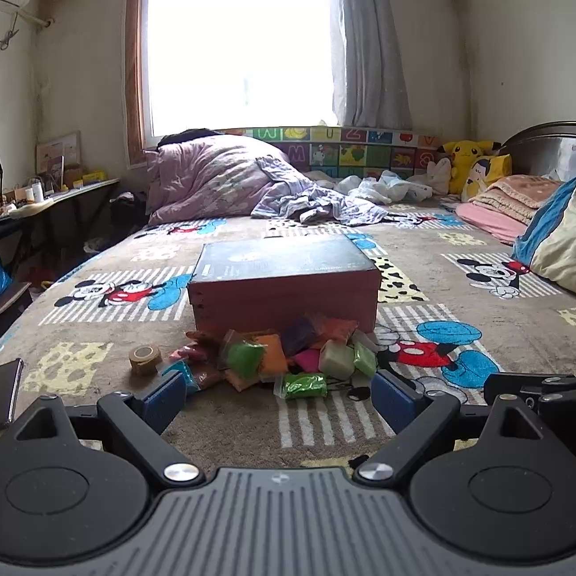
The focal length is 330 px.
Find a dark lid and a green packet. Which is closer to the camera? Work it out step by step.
Dark lid: at (282, 271), depth ≈ 48.6 cm
Green packet: at (305, 384), depth ≈ 40.3 cm
Compare the depths: 40.3 < 48.6
Closer to the camera: green packet
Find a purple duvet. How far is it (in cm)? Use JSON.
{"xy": [216, 177], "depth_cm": 142.0}
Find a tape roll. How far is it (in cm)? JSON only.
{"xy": [145, 355], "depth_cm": 44.5}
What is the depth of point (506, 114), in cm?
142.8
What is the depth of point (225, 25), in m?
1.580
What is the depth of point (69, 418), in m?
0.075
